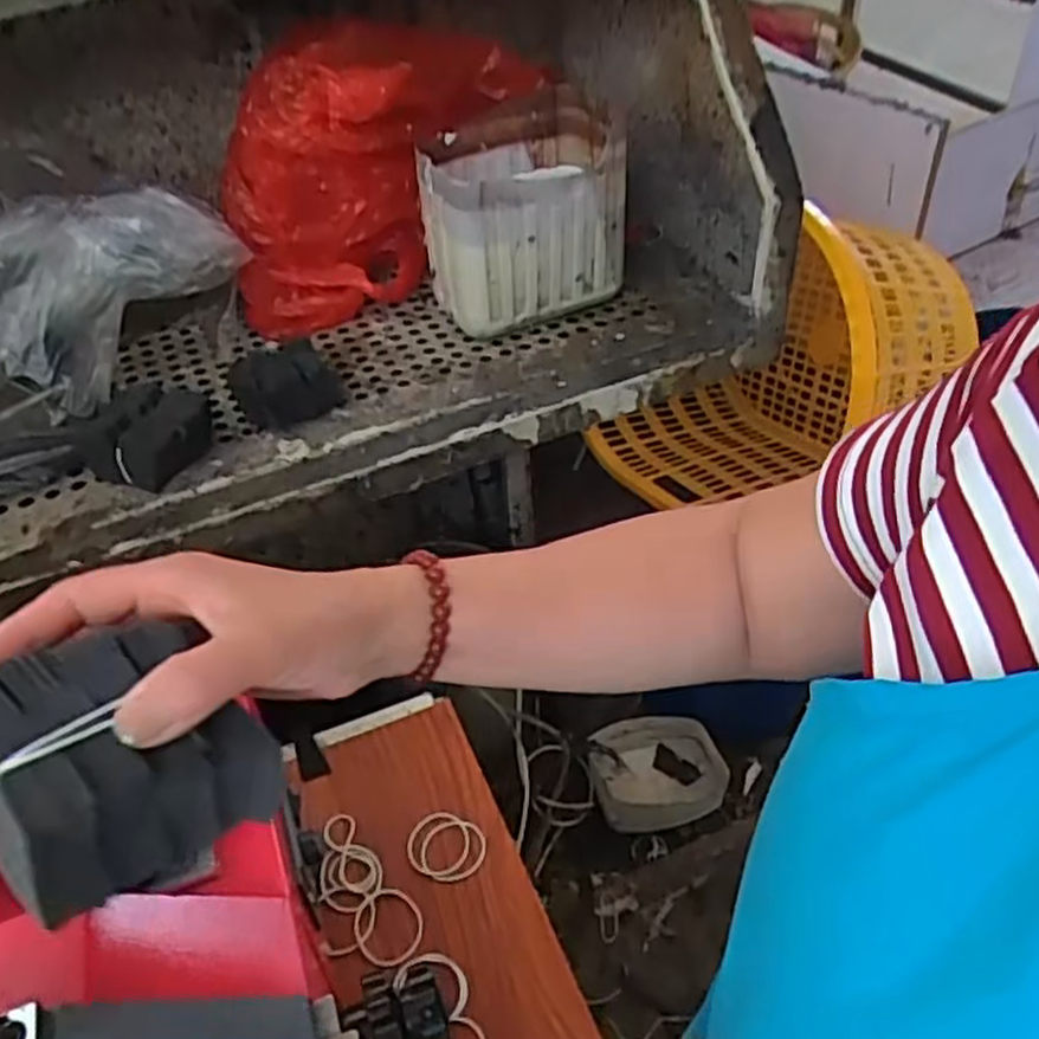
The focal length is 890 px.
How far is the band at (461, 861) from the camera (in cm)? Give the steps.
Edges: (405, 847), (487, 847)
Real size ≈ 5.9 cm
Size in the image = 487 − 405 = 82 px
Depth = focal length × real size ÷ size in the image = 890 × 5.9 ÷ 82 = 64.0 cm
